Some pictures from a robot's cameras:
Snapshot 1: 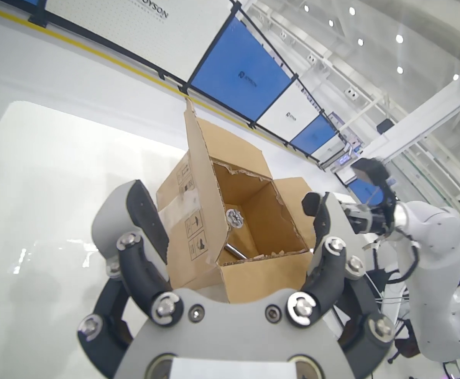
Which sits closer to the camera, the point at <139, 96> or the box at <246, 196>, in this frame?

The box at <246, 196>

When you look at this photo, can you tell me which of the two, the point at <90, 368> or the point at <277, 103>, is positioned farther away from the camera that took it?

The point at <277, 103>

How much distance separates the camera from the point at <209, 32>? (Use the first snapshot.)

1.90 meters

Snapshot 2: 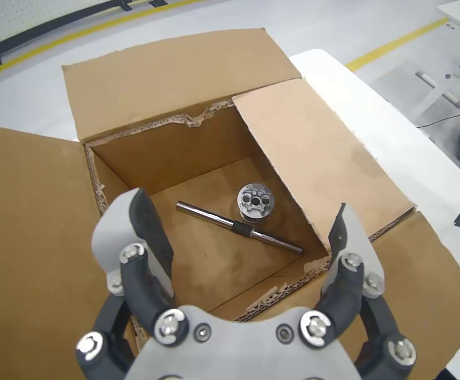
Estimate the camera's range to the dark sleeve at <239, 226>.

0.33 meters

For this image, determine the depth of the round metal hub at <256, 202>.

0.30 meters

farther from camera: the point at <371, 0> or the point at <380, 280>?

The point at <371, 0>

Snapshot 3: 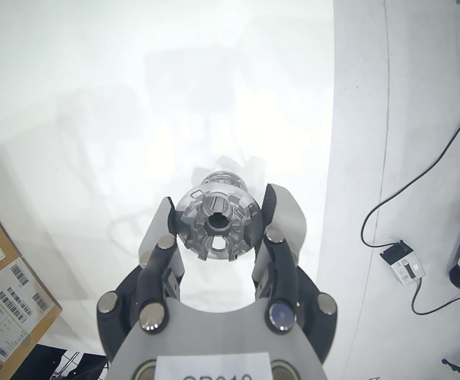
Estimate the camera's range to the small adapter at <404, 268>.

0.78 meters

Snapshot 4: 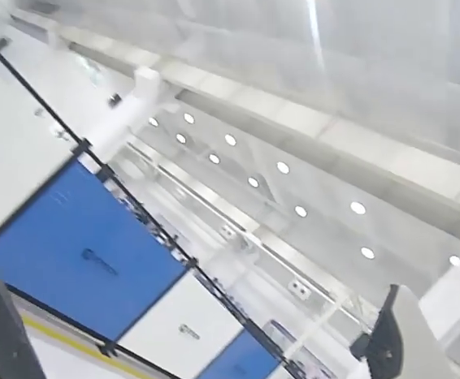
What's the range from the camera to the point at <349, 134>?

9.39 meters

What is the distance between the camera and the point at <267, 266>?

8.97 meters

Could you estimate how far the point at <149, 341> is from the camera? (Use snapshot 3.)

0.06 meters

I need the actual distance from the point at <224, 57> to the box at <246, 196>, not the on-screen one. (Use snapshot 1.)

2.30 meters

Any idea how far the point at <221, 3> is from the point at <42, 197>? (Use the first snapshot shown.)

2.38 meters

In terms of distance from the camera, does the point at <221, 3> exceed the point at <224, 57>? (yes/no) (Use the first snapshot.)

No

